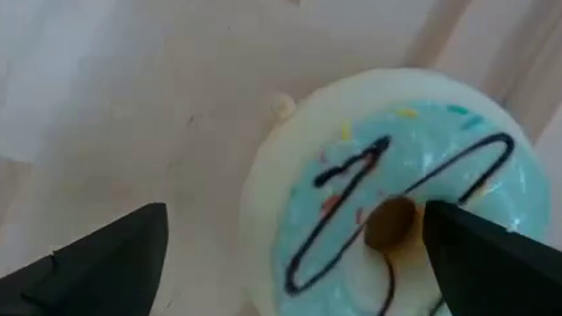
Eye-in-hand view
<question>Who is nearer to the camera, the surface at (296, 235) or the surface at (237, 173)?</question>
<answer>surface at (296, 235)</answer>
<question>So how far is the surface at (476, 265) from the surface at (237, 173)? (Unit: inches) Number only.</question>
<answer>2.6</answer>
<question>Less than 8.4 inches between the lens and the surface at (419, 256)? (Y/N)</question>
<answer>Y</answer>
<question>Quick check: how far is the surface at (372, 137) from the surface at (199, 265)? (Unit: inches) Number only.</question>
<answer>2.6</answer>
<question>Find the depth of the surface at (372, 137). (Unit: inches) Number only.</question>
<answer>3.8</answer>
<question>Can you see whether the surface at (199, 265) or the surface at (476, 265) is farther from the camera?</question>
<answer>surface at (199, 265)</answer>
<question>The surface at (541, 93) is how far from the camera? (Unit: inches) Number only.</question>
<answer>5.3</answer>
